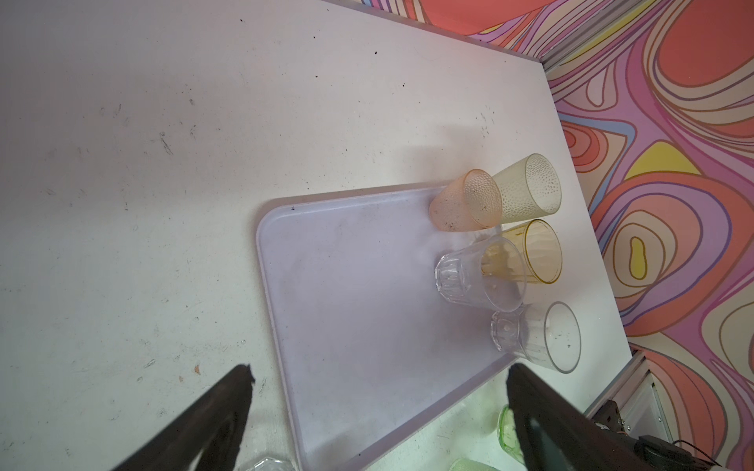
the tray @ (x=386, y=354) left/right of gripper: right
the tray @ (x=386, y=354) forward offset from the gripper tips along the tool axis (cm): 16.0
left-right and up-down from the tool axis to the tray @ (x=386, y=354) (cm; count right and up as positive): 1.2, -17.8
